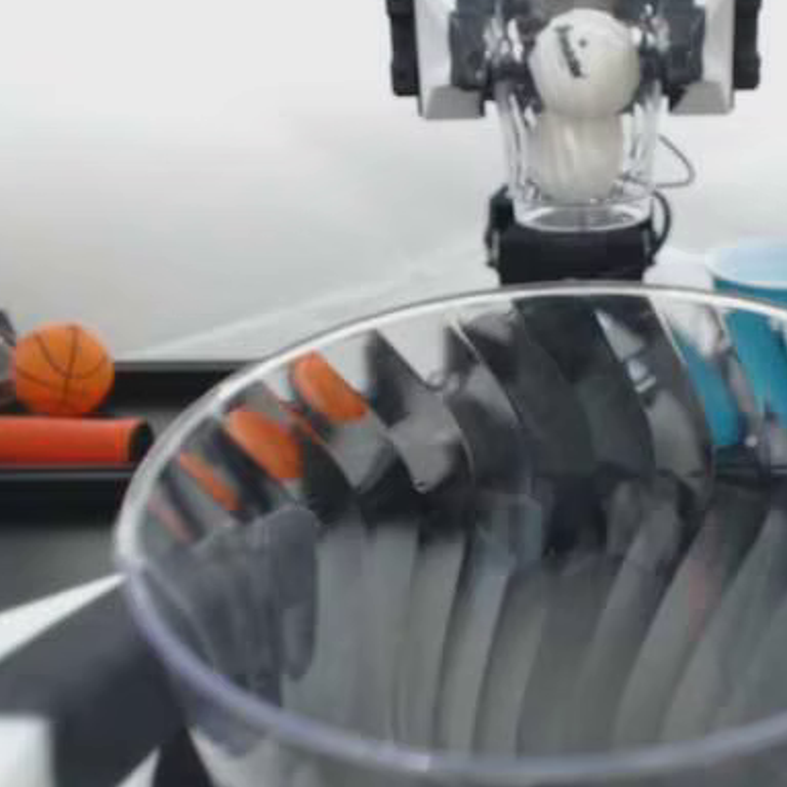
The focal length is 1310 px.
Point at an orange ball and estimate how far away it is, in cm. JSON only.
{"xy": [60, 367], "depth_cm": 88.5}
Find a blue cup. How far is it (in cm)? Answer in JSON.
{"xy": [777, 273], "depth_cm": 85.4}
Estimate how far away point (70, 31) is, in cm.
88.0
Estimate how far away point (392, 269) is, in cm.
108.2
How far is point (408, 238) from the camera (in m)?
1.070
